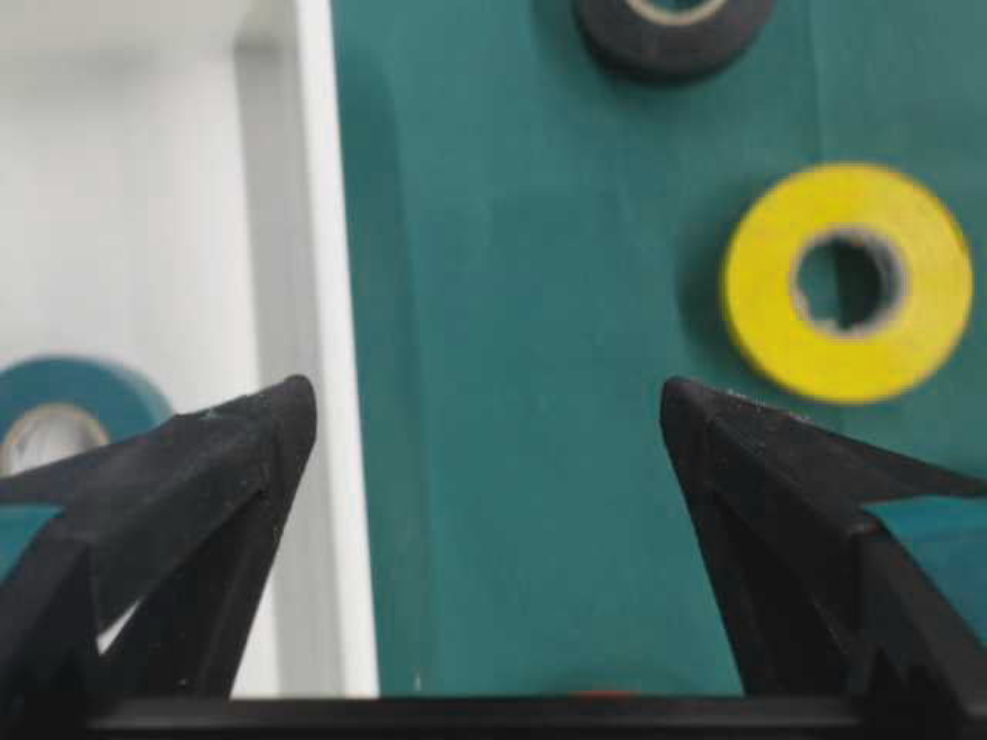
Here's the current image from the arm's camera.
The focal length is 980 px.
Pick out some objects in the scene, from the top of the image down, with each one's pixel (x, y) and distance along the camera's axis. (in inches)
- black tape roll: [643, 39], 12.2 in
- white box: [171, 208], 13.3 in
- yellow tape roll: [918, 245], 11.9 in
- teal tape roll: [51, 407], 12.5 in

